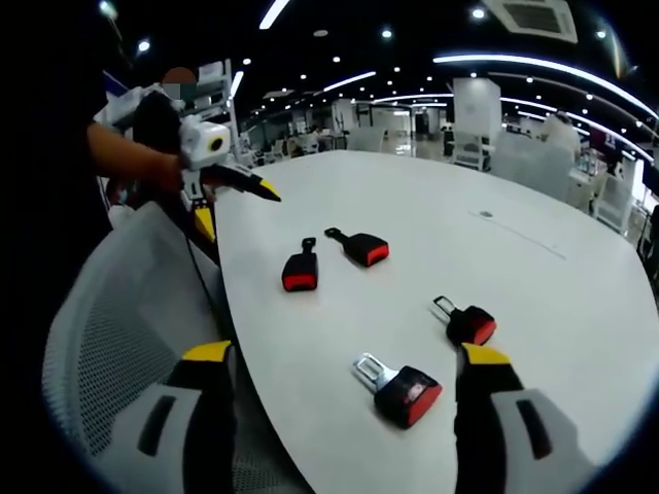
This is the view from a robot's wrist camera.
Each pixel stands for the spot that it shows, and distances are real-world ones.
pixel (366, 271) → pixel (232, 249) length ... 30.0cm
pixel (347, 167) → pixel (434, 300) length ... 97.8cm
pixel (310, 173) → pixel (430, 216) length ... 71.4cm
